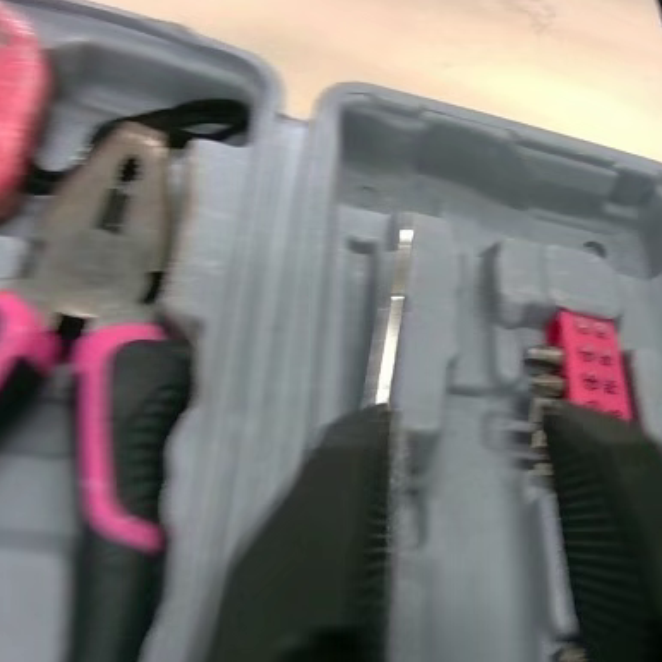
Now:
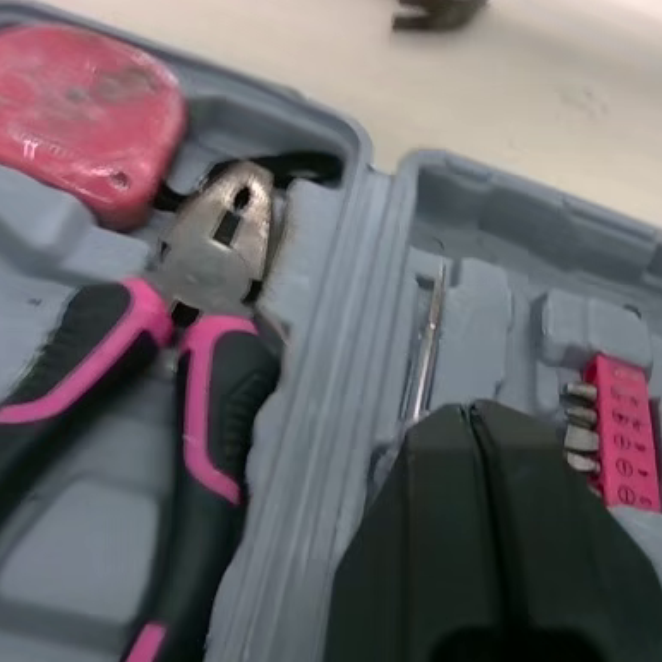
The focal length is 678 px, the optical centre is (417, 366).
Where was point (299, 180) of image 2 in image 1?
[197, 140]
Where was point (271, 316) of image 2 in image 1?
[177, 314]
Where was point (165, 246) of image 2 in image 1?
[39, 243]
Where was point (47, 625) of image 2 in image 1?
out of view
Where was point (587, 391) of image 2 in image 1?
[552, 355]
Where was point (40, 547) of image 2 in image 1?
out of view
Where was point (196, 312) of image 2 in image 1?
[84, 323]
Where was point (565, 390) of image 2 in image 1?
[526, 355]
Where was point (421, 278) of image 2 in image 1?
[354, 243]
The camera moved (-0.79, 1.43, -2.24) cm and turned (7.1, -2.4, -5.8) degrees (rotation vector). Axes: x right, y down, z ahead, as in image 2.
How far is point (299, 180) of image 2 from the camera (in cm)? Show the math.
In image 1: (197, 140)
Lens distortion: small
Corrected for the turn = (197, 140) rotated by (-7.1, 2.4, 5.8) degrees = (253, 214)
Disparity in x = 253 − 299 = -46 px
Pixels from centre = 253 − 417 = -164 px
Depth = (focal length × move right − pixels from centre × move ahead) ÷ disparity = (678 × (-0.79) − (-164) × (-2.24)) ÷ (-46) = (-535.62 − 367.36) ÷ (-46) = -902.98 ÷ (-46) = 19.6 cm
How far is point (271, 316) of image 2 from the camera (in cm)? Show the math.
In image 1: (177, 314)
Lens distortion: small
Corrected for the turn = (177, 314) rotated by (-7.1, 2.4, 5.8) degrees = (211, 376)
Disparity in x = 211 − 271 = -60 px
Pixels from centre = 211 − 417 = -206 px
Depth = (focal length × move right − pixels from centre × move ahead) ÷ disparity = (678 × (-0.79) − (-206) × (-2.24)) ÷ (-60) = (-535.62 − 461.44) ÷ (-60) = -997.06 ÷ (-60) = 16.6 cm
